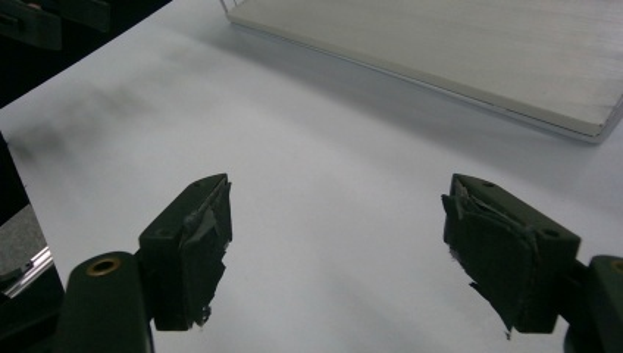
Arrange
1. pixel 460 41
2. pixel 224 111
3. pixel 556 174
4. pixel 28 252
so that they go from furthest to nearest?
pixel 28 252 → pixel 224 111 → pixel 460 41 → pixel 556 174

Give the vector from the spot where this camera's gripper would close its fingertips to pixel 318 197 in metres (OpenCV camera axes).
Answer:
(-0.004, 0.006, 0.110)

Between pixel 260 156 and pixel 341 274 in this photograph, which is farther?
pixel 260 156

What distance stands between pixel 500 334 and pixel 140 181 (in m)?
0.282

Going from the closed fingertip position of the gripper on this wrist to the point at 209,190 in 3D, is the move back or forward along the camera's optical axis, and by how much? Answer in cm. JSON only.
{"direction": "back", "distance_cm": 2.2}

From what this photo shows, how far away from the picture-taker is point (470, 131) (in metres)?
0.219

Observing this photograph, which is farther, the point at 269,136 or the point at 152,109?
the point at 152,109

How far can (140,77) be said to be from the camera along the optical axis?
0.384m

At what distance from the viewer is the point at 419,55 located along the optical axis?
0.848ft

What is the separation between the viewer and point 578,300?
2.49 inches

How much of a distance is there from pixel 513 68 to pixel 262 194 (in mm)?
201

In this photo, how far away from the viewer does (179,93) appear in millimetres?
343

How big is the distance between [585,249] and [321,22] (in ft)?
0.933

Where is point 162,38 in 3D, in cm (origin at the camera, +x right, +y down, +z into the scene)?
(-20.0, -18.7, 42.8)

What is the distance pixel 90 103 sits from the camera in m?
0.377

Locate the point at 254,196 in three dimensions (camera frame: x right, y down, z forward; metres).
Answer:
(-0.041, 0.014, 0.239)

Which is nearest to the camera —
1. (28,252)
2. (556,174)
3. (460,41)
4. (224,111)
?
(556,174)

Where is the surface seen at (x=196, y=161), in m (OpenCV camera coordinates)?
(-0.099, -0.014, 0.276)

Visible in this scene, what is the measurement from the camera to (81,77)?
421mm

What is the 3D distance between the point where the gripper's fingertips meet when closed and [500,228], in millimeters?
52

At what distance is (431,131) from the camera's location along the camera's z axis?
0.228 meters

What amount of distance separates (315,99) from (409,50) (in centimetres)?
8.8

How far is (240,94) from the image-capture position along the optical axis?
0.314 m

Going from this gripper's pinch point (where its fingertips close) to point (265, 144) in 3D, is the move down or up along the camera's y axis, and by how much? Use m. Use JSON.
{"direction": "up", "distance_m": 0.035}

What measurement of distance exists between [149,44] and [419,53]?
14.08 inches

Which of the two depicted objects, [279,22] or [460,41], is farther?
[279,22]

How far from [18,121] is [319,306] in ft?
1.467
